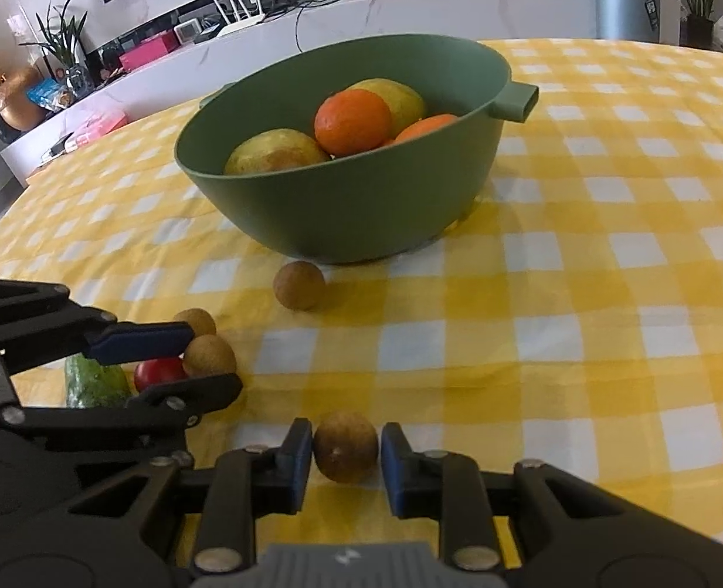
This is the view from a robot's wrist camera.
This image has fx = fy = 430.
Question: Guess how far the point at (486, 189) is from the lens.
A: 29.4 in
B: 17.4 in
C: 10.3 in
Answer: C

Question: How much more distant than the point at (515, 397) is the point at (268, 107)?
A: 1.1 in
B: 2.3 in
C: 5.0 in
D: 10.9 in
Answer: C

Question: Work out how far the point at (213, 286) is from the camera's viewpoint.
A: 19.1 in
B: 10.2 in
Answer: B

